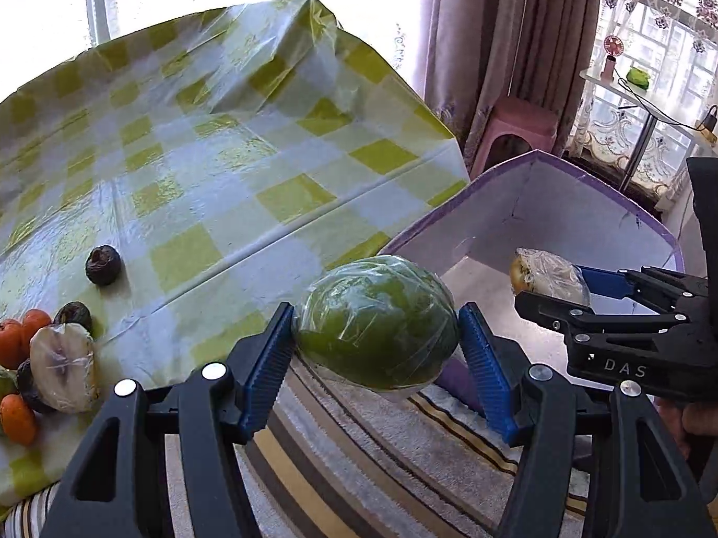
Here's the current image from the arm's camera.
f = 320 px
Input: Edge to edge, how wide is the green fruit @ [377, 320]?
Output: Looks like 5.1 centimetres.
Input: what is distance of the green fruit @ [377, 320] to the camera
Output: Roughly 9.1 centimetres from the viewpoint.
